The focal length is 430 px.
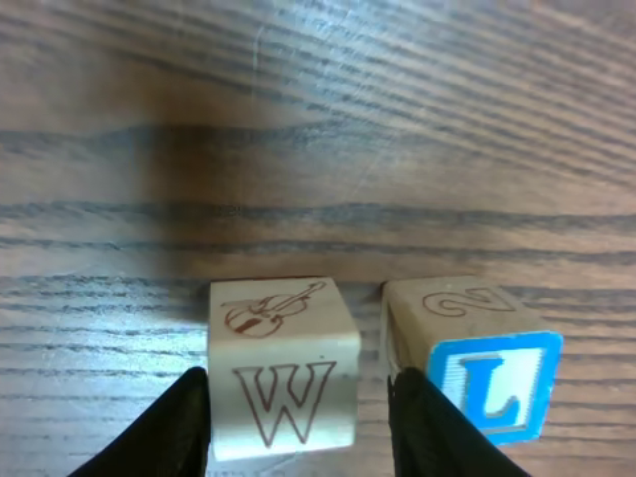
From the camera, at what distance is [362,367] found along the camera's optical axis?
122 millimetres

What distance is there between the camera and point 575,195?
0.384 ft

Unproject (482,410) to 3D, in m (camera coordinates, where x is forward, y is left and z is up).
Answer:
(0.092, -0.035, -0.036)

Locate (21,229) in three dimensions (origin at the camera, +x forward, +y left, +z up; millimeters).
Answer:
(93, 67, 2)

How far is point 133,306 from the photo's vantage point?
0.104m

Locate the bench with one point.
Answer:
[268,133]

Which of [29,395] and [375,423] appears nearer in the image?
[29,395]

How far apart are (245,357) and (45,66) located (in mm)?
71

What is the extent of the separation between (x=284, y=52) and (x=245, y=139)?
20 mm

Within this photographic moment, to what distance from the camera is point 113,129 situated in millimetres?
90

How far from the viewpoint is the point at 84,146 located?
90 mm

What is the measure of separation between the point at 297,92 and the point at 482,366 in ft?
0.229

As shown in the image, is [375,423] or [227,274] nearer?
[227,274]

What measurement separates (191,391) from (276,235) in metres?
0.041

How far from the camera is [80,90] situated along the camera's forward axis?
0.086 m

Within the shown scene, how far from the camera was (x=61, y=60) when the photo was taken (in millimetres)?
84

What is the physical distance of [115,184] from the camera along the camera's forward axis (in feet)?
0.308

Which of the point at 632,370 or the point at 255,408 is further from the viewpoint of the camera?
the point at 632,370
